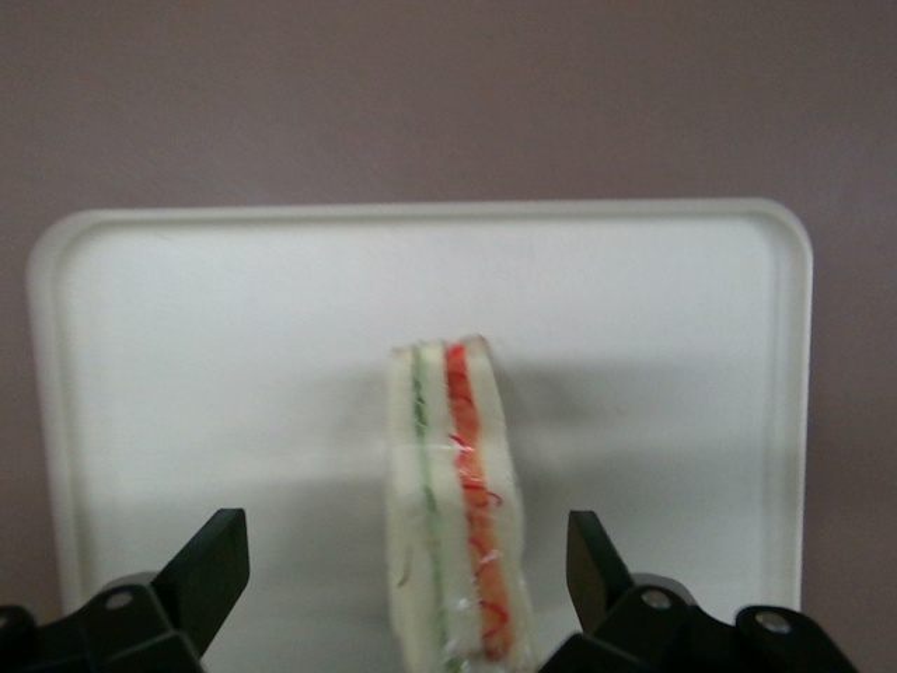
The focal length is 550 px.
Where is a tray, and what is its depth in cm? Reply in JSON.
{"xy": [210, 321], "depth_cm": 26.5}
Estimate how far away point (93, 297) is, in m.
0.26
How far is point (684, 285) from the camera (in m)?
0.29
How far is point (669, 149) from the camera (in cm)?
28.1
